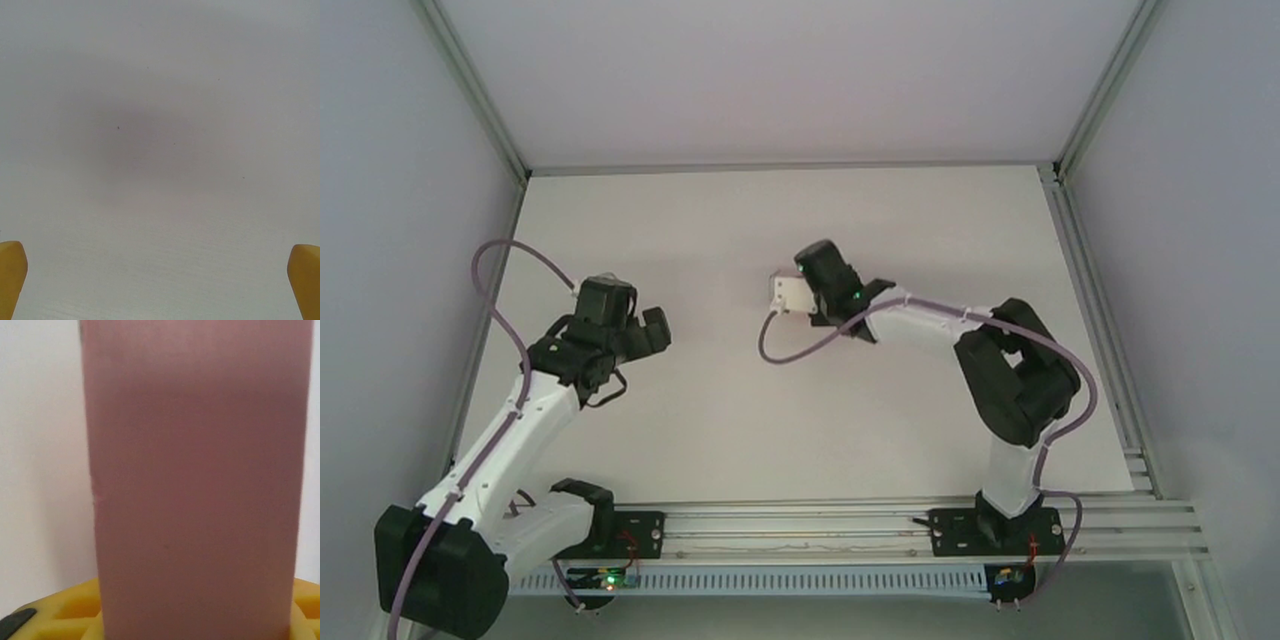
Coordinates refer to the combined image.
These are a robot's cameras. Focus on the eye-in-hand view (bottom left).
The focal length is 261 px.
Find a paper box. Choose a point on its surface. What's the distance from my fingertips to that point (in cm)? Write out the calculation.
Where the fingertips would meet: at (199, 578), depth ~ 9.4 cm
Paper box: at (195, 473), depth ~ 5.2 cm
Ahead = object depth - fingertip depth = 5.2 - 9.4 = -4.2 cm
Right of the fingertips ~ -0.1 cm
Down from the fingertips ~ -3.7 cm
Straight-line distance = sqrt(ahead**2 + right**2 + down**2) = sqrt((-4.2)**2 + (-0.1)**2 + (-3.7)**2) = 5.6 cm
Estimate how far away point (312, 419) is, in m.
0.285
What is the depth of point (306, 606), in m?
0.071
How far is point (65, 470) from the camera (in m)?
0.119
